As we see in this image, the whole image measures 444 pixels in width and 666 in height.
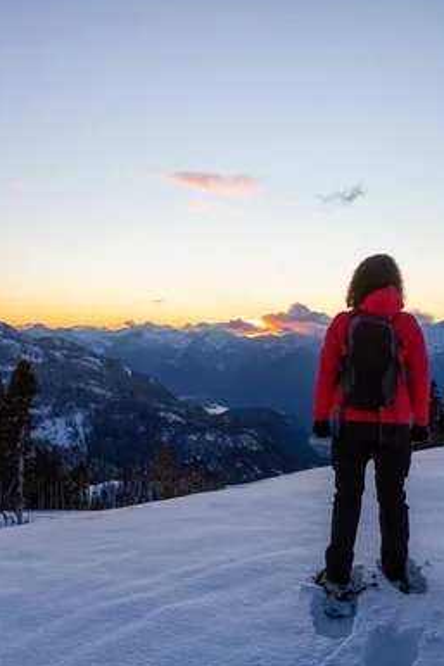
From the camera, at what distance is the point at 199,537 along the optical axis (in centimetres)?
557

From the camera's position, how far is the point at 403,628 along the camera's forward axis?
10.4 feet

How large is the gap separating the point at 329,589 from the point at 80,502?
7485cm

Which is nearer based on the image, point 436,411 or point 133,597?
point 133,597

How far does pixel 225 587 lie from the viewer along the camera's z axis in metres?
3.90

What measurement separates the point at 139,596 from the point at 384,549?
183 centimetres

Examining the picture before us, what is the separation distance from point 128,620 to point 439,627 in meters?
1.91

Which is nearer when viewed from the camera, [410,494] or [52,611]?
[52,611]

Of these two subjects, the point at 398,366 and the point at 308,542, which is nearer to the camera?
the point at 398,366

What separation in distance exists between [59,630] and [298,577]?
1.77 m

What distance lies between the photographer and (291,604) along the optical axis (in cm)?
356

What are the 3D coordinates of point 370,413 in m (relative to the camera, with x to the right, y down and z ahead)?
(1.06, 0.58, 3.98)

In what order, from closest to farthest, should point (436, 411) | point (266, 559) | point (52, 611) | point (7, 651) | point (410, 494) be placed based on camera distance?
1. point (7, 651)
2. point (52, 611)
3. point (266, 559)
4. point (410, 494)
5. point (436, 411)

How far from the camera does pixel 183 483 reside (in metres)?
42.7

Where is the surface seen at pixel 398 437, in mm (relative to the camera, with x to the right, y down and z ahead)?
(1252, 754, 3966)

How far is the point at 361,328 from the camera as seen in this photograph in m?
3.99

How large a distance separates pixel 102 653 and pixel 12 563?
253cm

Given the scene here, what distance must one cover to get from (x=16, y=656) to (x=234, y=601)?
141 centimetres

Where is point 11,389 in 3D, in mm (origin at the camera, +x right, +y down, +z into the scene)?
(-14147, 3841, 36850)

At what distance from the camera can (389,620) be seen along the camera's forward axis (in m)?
3.29

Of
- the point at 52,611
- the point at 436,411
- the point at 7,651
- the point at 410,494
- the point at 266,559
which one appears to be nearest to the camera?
the point at 7,651

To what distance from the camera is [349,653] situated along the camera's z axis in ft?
9.59

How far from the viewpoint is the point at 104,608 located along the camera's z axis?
3.70 m
